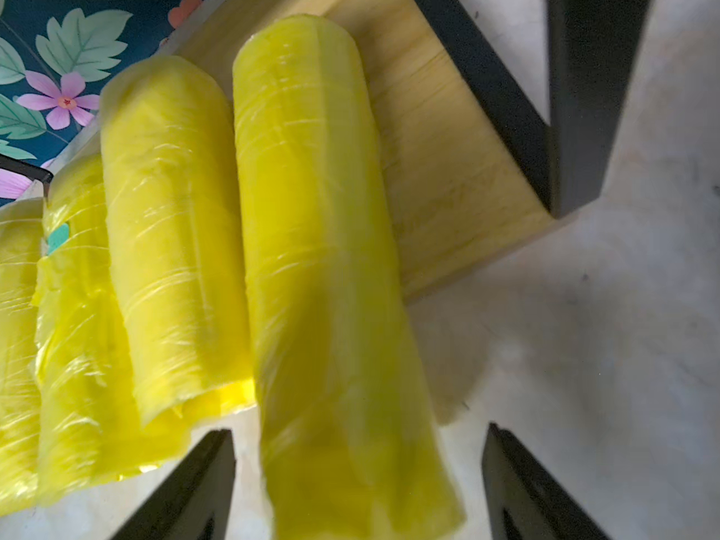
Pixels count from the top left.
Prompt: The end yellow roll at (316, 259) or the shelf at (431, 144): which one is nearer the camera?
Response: The end yellow roll is the nearer one.

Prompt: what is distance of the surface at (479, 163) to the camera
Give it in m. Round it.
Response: Maybe 0.13 metres.

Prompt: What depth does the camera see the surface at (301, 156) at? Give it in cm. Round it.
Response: That's 11 centimetres.

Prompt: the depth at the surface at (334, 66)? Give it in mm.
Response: 123 millimetres.

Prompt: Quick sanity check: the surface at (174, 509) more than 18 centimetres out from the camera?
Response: Nope

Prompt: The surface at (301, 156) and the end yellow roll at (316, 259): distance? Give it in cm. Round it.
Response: It's about 3 centimetres.

